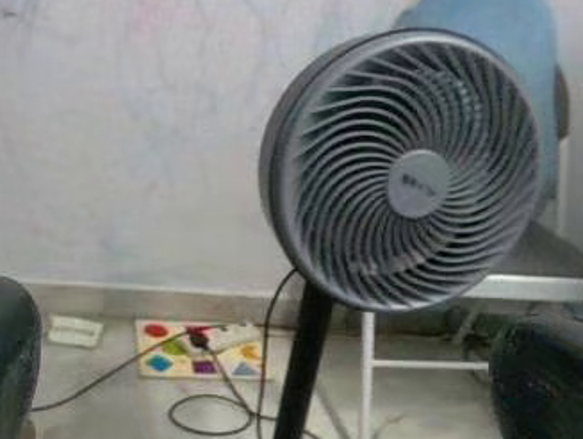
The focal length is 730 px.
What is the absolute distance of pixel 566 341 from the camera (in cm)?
9.1

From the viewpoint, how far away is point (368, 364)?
1.269m

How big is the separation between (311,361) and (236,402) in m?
0.562

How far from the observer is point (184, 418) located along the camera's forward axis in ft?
4.170

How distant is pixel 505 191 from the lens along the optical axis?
0.698 meters

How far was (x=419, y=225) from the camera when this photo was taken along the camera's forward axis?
0.682 metres

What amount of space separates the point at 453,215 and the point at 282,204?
16.6cm

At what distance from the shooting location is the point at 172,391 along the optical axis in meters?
1.329

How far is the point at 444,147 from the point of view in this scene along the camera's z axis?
2.200 feet

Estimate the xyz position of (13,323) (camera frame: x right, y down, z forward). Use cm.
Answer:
(-3.3, 1.2, 8.3)

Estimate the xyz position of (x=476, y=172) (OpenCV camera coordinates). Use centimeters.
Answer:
(16.8, -4.2, 68.9)

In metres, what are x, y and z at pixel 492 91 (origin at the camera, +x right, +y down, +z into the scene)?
(0.176, -0.111, 0.672)

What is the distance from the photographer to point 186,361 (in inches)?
55.89

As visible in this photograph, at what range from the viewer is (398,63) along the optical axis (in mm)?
639
